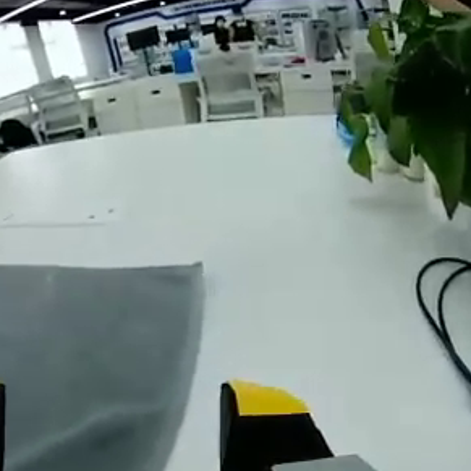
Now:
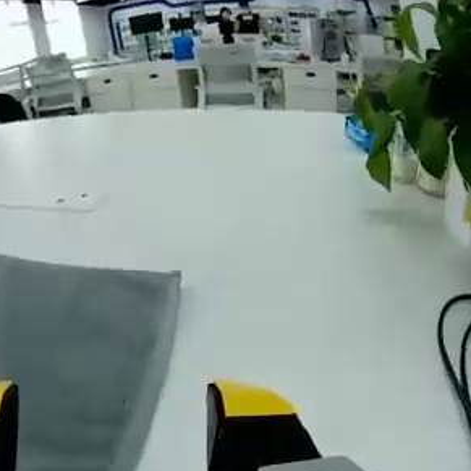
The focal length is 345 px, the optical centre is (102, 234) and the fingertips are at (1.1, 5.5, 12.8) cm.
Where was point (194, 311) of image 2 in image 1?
[214, 294]
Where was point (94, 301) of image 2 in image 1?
[129, 295]
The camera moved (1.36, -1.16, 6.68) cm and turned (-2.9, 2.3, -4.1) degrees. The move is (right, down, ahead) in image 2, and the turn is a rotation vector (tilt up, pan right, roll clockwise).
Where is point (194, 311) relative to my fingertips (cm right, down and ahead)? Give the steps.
In image 1: (214, 294)
Lens distortion: small
With the camera's turn undone = (214, 294) rotated by (2.9, -2.3, 4.1) degrees = (194, 283)
Disparity in y = 283 - 311 = -28 px
Pixels from centre = 283 - 234 = 49 px
Depth = (focal length × move down - pixels from centre × move ahead) / disparity = (345 × (-1.16) - 49 × 6.68) / (-28) = (-400.2 - 327.32) / (-28) = -727.52 / (-28) = 26.0 cm
Right of the camera ≈ 7.2 cm
Down from the camera ≈ 6.1 cm
Offset = (right, down, depth) - fingertips = (7.2, 6.1, 26.0) - (1.1, 5.5, 12.8) = (6.1, 0.6, 13.2) cm
Is that point where the fingertips would close? no
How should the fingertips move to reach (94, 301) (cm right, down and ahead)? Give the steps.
In image 1: (129, 295)
Lens distortion: small
With the camera's turn undone = (129, 295) rotated by (2.9, -2.3, 4.1) degrees = (111, 278)
Disparity in y = 278 - 301 = -23 px
Pixels from centre = 278 - 234 = 44 px
Depth = (focal length × move down - pixels from centre × move ahead) / disparity = (345 × (-1.16) - 44 × 6.68) / (-23) = (-400.2 - 293.92) / (-23) = -694.12 / (-23) = 30.2 cm
Right of the camera = (x - centre x) × depth / focal length = (94 - 102) × 30.2 / 345 = -0.7 cm
Down from the camera = (y - centre y) × depth / focal length = (301 - 234) × 30.2 / 345 = 5.9 cm
Offset = (right, down, depth) - fingertips = (-0.7, 5.9, 30.2) - (1.1, 5.5, 12.8) = (-1.8, 0.4, 17.4) cm
Is that point where the fingertips would close? no
